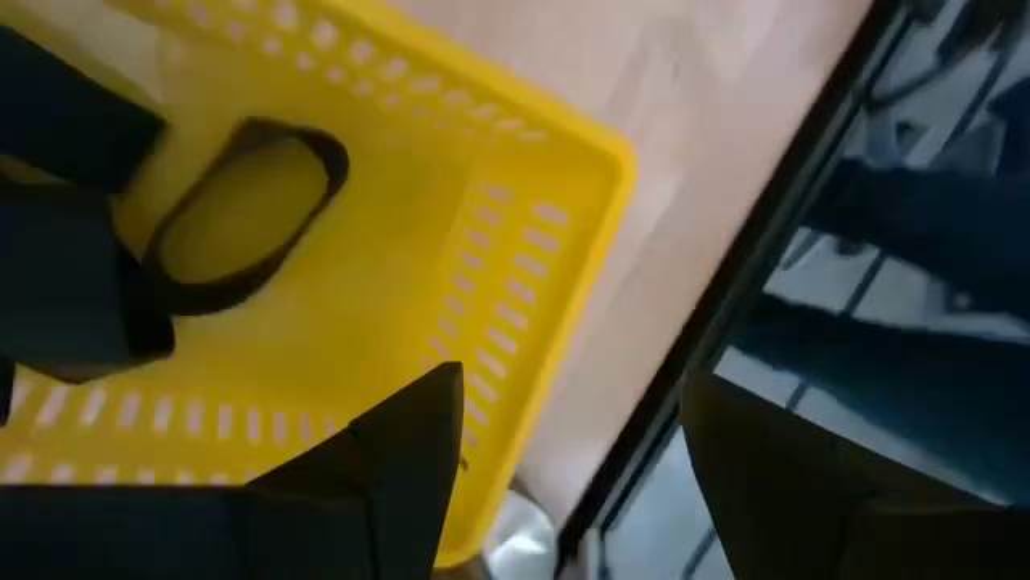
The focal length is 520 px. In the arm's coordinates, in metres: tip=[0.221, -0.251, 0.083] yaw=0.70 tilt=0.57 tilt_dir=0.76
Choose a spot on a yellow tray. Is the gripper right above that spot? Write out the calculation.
Yellow tray: at (441, 268)
Where the gripper would land: (413, 287)
Gap right in the picture ~ 0.011 m
Gap up in the picture ~ 0.005 m
Picture right, in the arm's axes = (cos(yaw), sin(yaw)) = (cos(0.70), sin(0.70)) = (0.765, 0.644)
Picture up, in the arm's axes = (-sin(yaw), cos(yaw)) = (-0.644, 0.765)
Move = gap right * picture right + gap up * picture up = 0.011 * (0.765, 0.644) + 0.005 * (-0.644, 0.765) = (0.005, 0.011) m
Goal = tip + move = (0.221, -0.251) + (0.005, 0.011) = (0.226, -0.240) m
Distance to move = sqrt(0.005**2 + 0.011**2) = 0.012 m
Lined up (within 0.02 m)? 0.012 < 0.02, so yes
